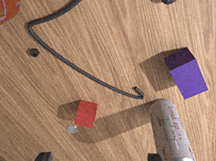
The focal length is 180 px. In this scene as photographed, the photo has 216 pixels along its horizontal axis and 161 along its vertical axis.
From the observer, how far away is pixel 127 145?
434mm

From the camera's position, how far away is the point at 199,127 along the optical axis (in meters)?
0.388

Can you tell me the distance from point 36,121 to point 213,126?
39.0cm

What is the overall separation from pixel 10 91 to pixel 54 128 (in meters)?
0.125

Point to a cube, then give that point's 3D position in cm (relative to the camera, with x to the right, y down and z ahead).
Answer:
(86, 113), at (-4.0, 6.2, 33.2)

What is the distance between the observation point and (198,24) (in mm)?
268

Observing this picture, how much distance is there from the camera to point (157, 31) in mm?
277

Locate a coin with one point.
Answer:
[72,129]

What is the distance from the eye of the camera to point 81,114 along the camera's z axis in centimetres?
33.3

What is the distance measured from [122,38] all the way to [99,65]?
61 millimetres

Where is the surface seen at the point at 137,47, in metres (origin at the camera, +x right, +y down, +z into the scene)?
(0.047, -0.053, 0.293)

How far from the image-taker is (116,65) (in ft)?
1.026

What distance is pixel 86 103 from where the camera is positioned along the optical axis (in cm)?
35.3

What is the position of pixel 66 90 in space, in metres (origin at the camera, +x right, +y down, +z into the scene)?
(-0.080, 0.020, 0.349)

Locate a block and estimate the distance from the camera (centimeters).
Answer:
(186, 73), 26.5 centimeters

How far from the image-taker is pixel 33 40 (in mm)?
296

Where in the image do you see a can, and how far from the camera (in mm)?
(171,139), 266 mm

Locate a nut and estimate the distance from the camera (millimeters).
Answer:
[33,54], 305 millimeters
